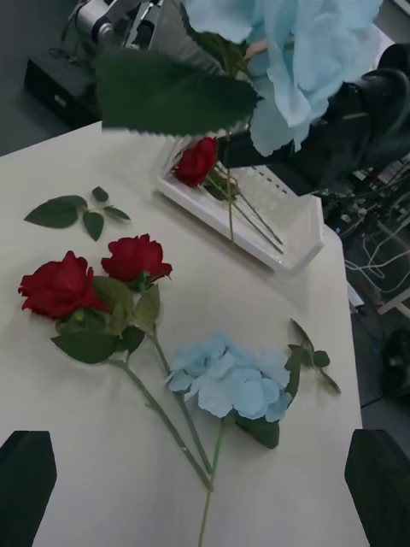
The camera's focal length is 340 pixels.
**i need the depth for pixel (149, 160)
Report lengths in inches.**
29 inches.

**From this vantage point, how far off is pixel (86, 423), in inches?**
13 inches.

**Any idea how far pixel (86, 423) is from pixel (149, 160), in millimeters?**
578 millimeters.

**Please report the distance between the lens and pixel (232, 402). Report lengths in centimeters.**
33 centimeters.

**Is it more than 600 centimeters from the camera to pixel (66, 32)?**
No.

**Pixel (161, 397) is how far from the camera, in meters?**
0.40 meters.

